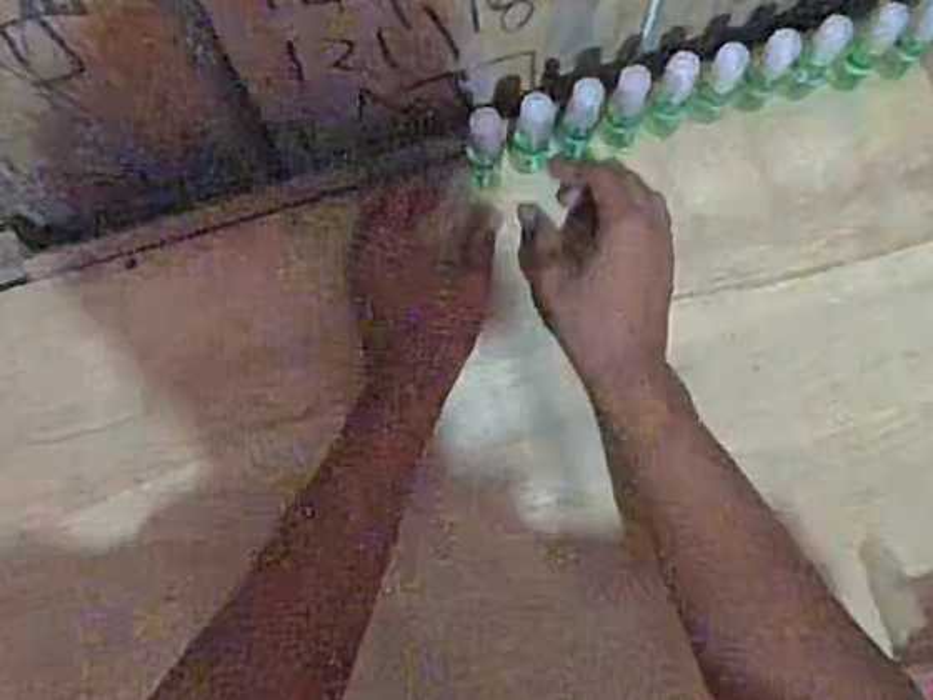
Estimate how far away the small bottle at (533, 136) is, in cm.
59.0
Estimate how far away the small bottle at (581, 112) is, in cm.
58.8
